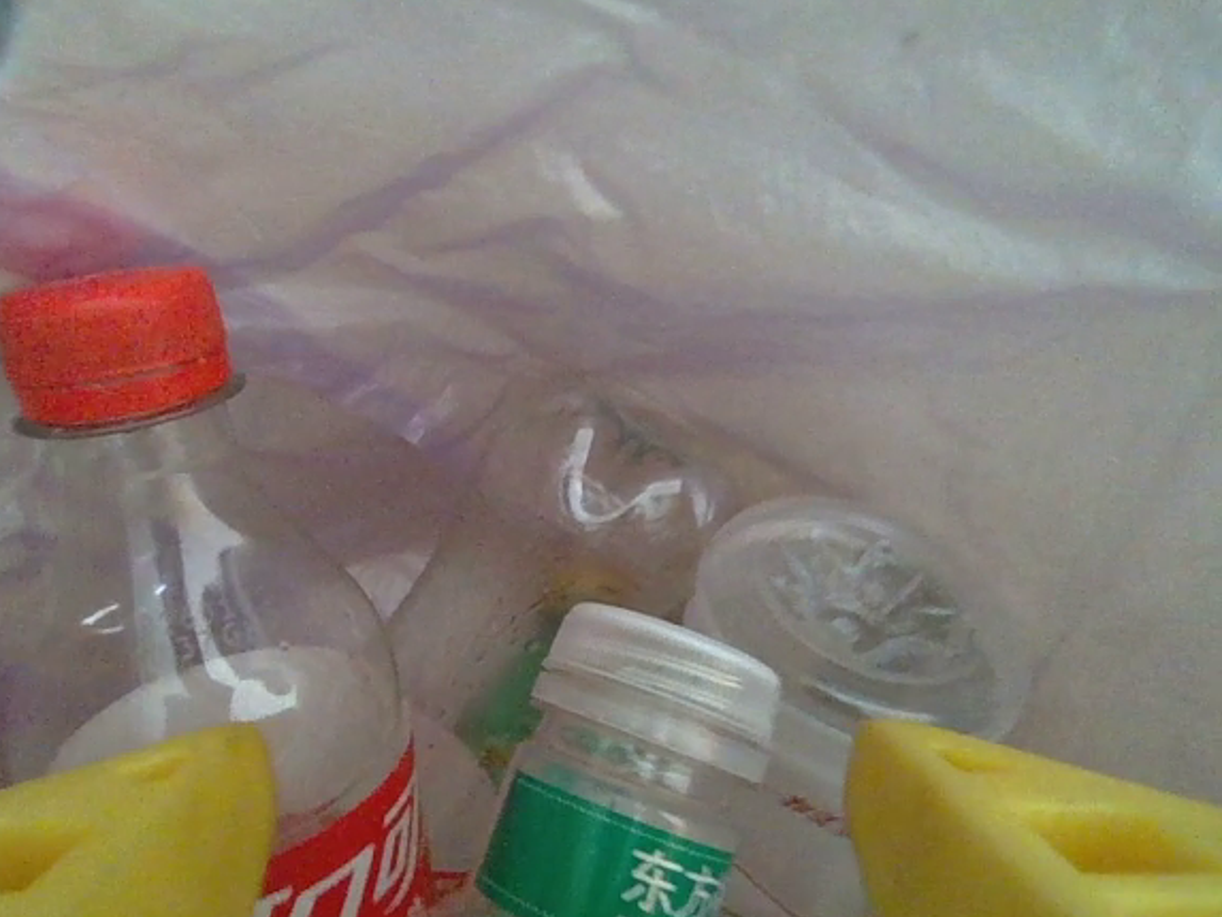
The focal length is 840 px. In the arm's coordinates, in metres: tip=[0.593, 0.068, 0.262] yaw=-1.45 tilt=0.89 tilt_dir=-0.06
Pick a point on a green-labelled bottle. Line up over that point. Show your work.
Green-labelled bottle: at (613, 849)
Going straight down, the gripper lands at: (501, 785)
Gap right in the image ≈ 0.016 m
Gap up in the image ≈ -0.009 m
Image right, in the arm's axes = (cos(yaw), sin(yaw)) = (cos(-1.45), sin(-1.45)) = (0.121, -0.993)
Image up, in the arm's axes = (-sin(yaw), cos(yaw)) = (0.993, 0.121)
Move = gap right × image right + gap up × image up = 0.016 × (0.121, -0.993) + (-0.009) × (0.993, 0.121) = (-0.007, -0.017) m
Goal = tip + move = (0.593, 0.068) + (-0.007, -0.017) = (0.586, 0.051) m
Length of the move = √((-0.007)² + (-0.017)²) = 0.018 m
Lined up already (within 0.02 m)? 0.018 < 0.02, so yes
